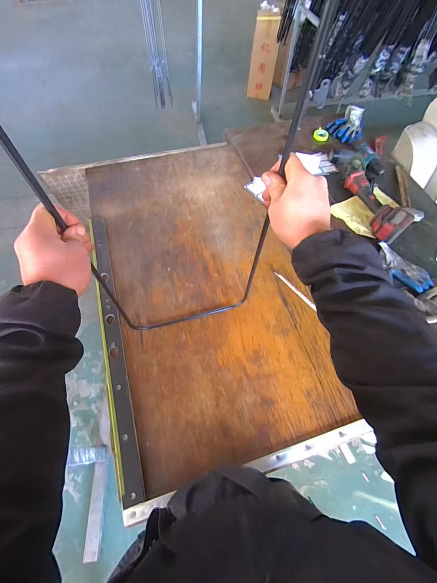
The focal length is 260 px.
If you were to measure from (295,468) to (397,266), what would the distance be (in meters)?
1.029

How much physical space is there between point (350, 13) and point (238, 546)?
2463mm

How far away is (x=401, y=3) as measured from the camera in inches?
59.00

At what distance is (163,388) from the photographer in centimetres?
70.3

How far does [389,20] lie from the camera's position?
1572 millimetres

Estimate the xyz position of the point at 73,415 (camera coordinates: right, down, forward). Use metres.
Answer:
(-0.737, 0.631, 1.339)

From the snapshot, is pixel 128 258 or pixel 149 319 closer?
pixel 149 319

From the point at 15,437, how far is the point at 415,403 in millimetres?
369

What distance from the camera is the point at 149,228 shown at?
0.947 metres

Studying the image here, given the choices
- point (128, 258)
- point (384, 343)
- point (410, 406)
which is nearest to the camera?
point (410, 406)

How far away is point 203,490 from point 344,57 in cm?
244.3

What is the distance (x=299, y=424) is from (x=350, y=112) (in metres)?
1.428

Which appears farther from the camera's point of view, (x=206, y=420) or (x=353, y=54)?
(x=353, y=54)

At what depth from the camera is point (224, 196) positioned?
1031mm

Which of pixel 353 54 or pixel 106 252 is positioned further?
pixel 353 54

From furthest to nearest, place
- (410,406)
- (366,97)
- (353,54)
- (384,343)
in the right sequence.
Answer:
(366,97), (353,54), (384,343), (410,406)

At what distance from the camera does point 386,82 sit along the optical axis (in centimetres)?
193.5

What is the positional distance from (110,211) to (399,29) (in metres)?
2.135

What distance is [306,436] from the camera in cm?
65.4

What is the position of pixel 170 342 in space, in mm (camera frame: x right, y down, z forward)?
(-140, 147, 759)

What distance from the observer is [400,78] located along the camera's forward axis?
193.5 cm

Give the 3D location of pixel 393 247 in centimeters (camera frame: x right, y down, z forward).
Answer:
(62.6, -15.6, 93.8)

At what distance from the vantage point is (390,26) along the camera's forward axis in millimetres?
1598
